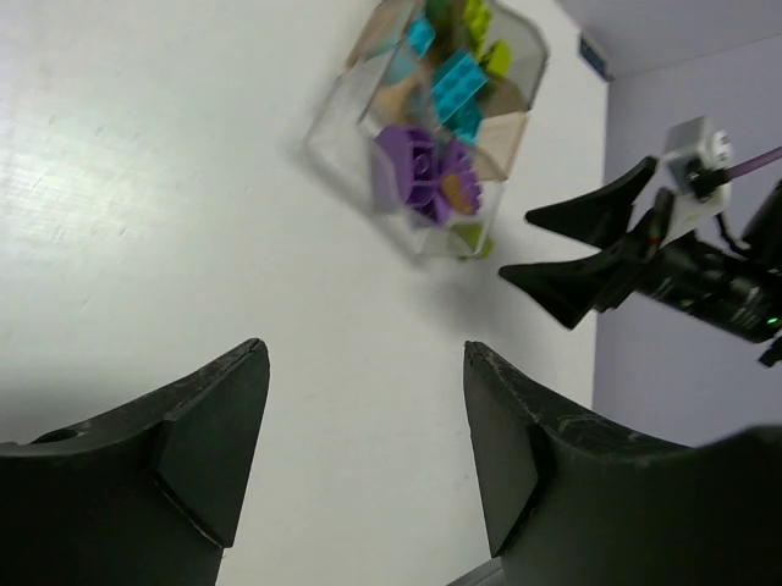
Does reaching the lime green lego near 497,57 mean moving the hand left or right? right
